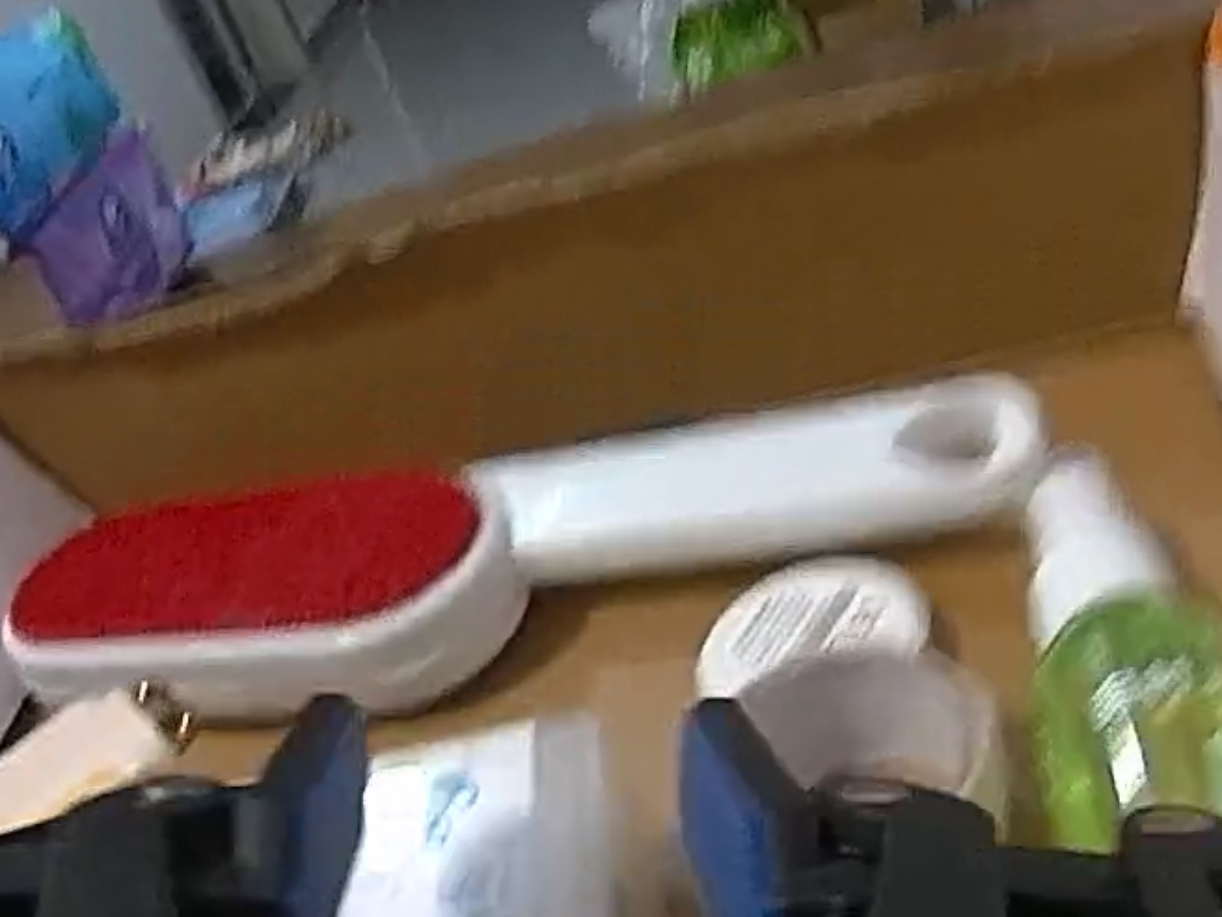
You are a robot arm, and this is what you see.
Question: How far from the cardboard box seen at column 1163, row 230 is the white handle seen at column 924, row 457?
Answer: About 0.077 meters apart.

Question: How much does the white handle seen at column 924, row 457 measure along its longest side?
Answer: Probably 0.104 meters.

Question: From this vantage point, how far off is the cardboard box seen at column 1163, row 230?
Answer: 0.266 meters, roughly.

